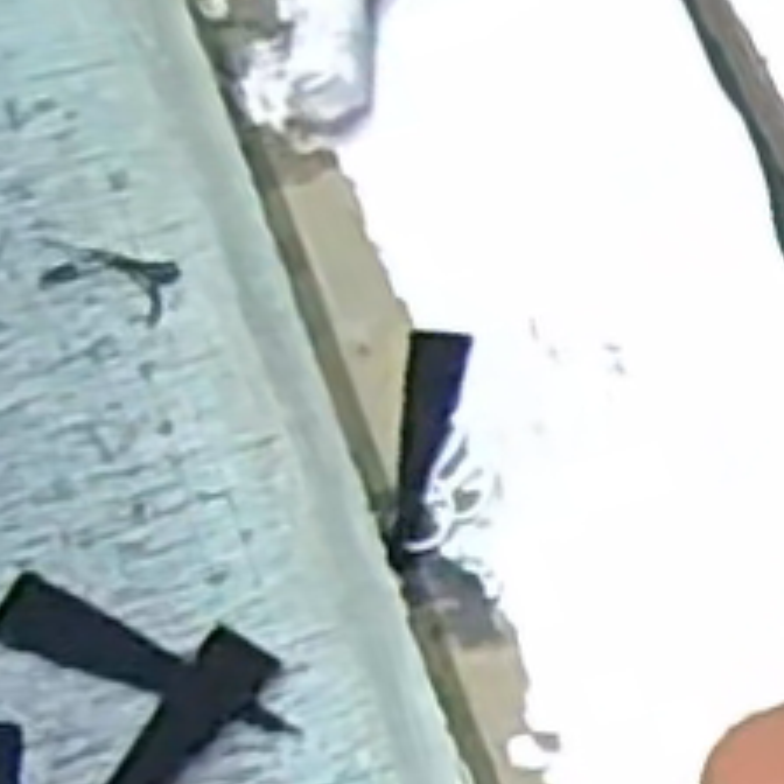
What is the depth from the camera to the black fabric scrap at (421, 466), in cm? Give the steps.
Edges: (442, 332), (396, 570)
True size across the line of sight ≈ 5.6 cm
Size in pixels = √((442 - 396)² + (570 - 332)²) = 242 px
Focal length ≈ 2000 px
Distance = focal length × true size / size in pixels = 2000 × 5.6 / 242 = 46.3 cm
